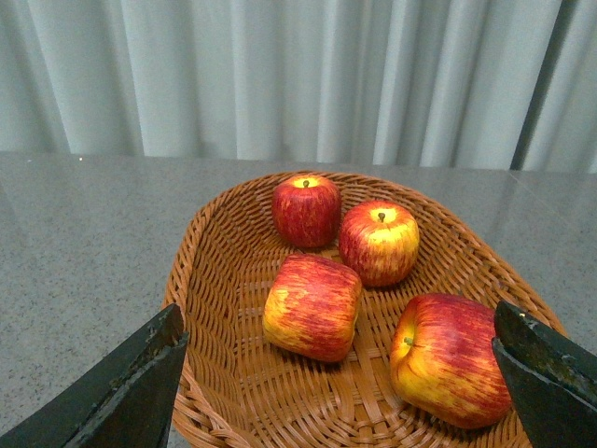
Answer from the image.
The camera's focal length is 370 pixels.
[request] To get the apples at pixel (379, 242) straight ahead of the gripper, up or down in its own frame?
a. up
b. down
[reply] b
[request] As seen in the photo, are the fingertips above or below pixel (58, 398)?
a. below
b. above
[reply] b
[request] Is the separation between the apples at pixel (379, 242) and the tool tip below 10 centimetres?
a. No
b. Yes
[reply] a
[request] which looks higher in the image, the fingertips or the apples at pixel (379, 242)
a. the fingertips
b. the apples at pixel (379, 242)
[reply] b
